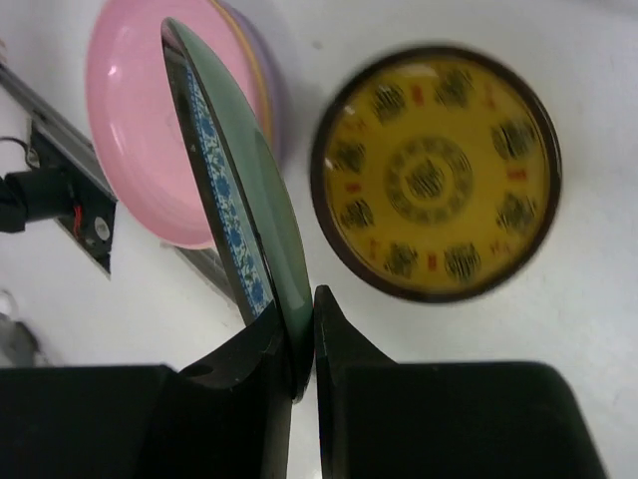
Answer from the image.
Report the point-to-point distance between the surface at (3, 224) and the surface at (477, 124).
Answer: 50.2 cm.
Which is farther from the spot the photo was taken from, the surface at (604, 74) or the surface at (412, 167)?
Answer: The surface at (412, 167).
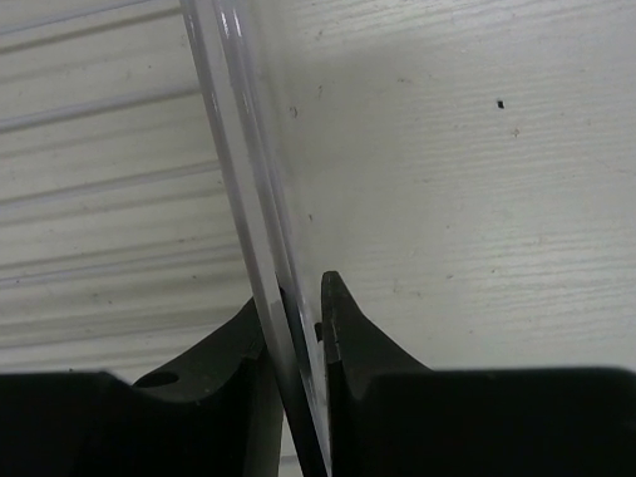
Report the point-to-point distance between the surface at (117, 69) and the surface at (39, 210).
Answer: 7.5 cm.
